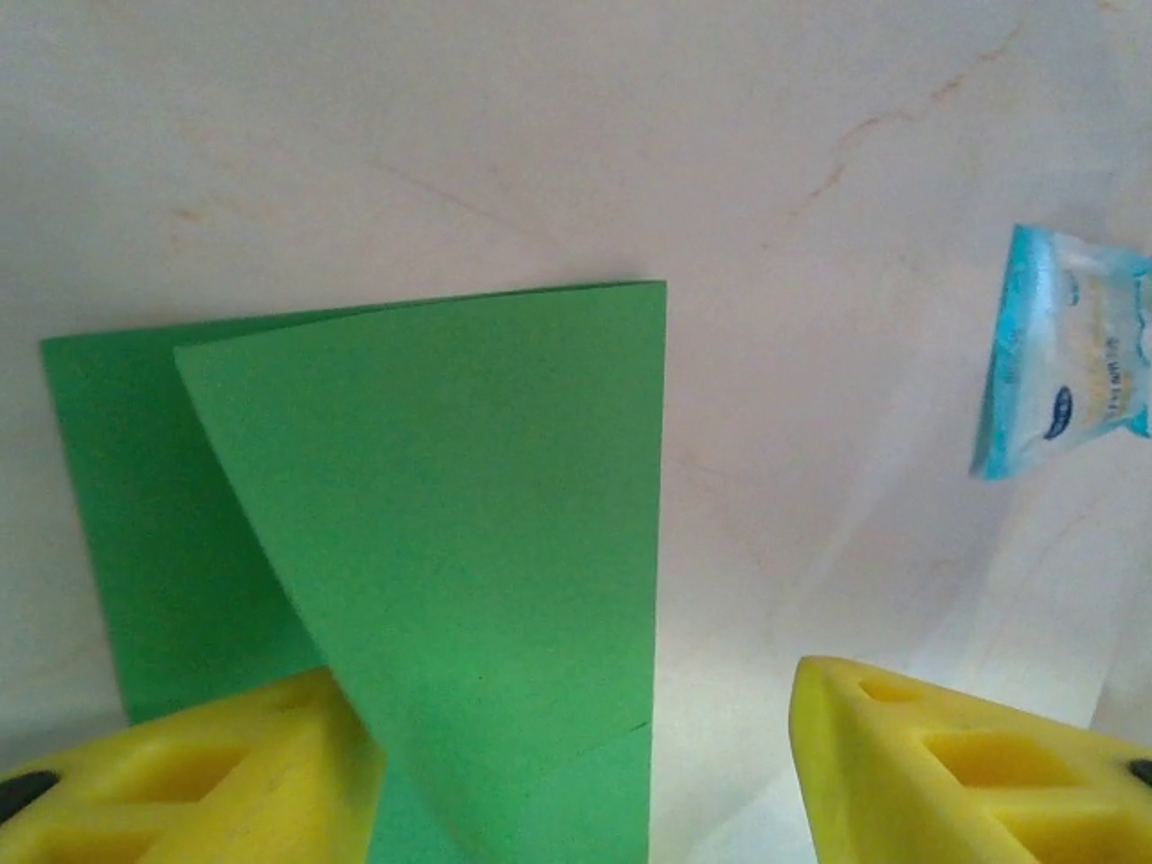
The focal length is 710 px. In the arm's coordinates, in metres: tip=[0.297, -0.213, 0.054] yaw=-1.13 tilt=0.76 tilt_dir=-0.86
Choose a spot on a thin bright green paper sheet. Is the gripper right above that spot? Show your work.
Thin bright green paper sheet: pixel (441, 467)
Going straight down, the gripper lands at: (455, 606)
Error right in the image ≈ -0.001 m
Error up in the image ≈ 0.025 m
Image right, in the arm's axes = (cos(yaw), sin(yaw)) = (cos(-1.13), sin(-1.13)) = (0.427, -0.904)
Image up, in the arm's axes = (-sin(yaw), cos(yaw)) = (0.904, 0.427)
Move = error right × image right + error up × image up = -0.001 × (0.427, -0.904) + 0.025 × (0.904, 0.427) = (0.022, 0.012) m
Target = tip + move = (0.297, -0.213) + (0.022, 0.012) = (0.319, -0.201) m
Length of the move = √(0.022² + 0.012²) = 0.025 m
Lined up (within 0.02 m)? 0.025 ≥ 0.02, so no
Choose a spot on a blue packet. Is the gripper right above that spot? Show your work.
Blue packet: pixel (1070, 378)
Going straight down, the gripper lands at: (455, 606)
Error right in the image ≈ 0.278 m
Error up in the image ≈ 0.003 m
Image right, in the arm's axes = (cos(yaw), sin(yaw)) = (cos(-1.13), sin(-1.13)) = (0.427, -0.904)
Image up, in the arm's axes = (-sin(yaw), cos(yaw)) = (0.904, 0.427)
Move = error right × image right + error up × image up = 0.278 × (0.427, -0.904) + 0.003 × (0.904, 0.427) = (0.121, -0.250) m
Target = tip + move = (0.297, -0.213) + (0.121, -0.250) = (0.418, -0.463) m
Length of the move = √(0.121² + (-0.250)²) = 0.278 m
Lined up (within 0.02 m)? 0.278 ≥ 0.02, so no
